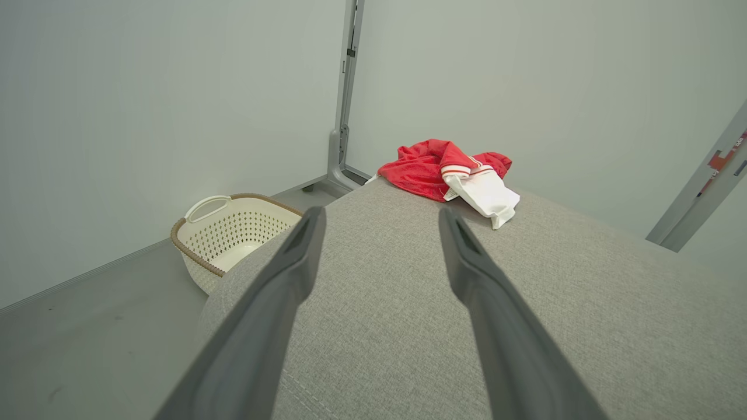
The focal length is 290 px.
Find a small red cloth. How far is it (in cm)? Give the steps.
Position in the image: (411, 172)
Endpoints: (436, 200), (451, 141)
Apparent size = √((451 - 436)² + (200 - 141)²) = 61 px
Actual size ≈ 9.0 cm
Depth = focal length × actual size / apparent size = 290 × 9.0 / 61 = 42.8 cm
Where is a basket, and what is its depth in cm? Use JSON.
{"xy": [219, 237], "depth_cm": 73.0}
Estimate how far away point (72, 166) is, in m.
0.469
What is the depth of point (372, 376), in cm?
21.6
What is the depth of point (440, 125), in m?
0.884
